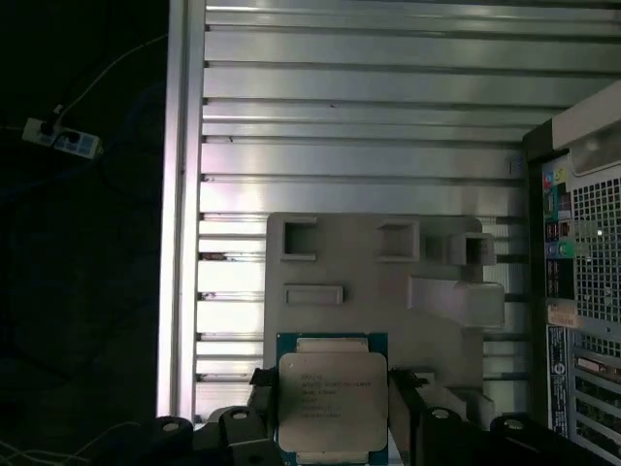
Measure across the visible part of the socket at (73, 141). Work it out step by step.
Real size ≈ 24.3 cm
Opposite edges: (24, 127), (100, 150)
Size in the image = √((100 - 24)² + (150 - 127)²) = 79 px
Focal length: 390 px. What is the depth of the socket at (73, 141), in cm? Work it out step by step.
Depth = focal length × real size / size in the image = 390 × 24.3 / 79 = 120.0 cm
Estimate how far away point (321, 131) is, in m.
0.396
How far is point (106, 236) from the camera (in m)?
1.179
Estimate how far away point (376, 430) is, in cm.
14.5
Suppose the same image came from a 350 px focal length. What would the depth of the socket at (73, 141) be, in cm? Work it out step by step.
Depth = focal length × real size / size in the image = 350 × 24.3 / 79 = 107.7 cm
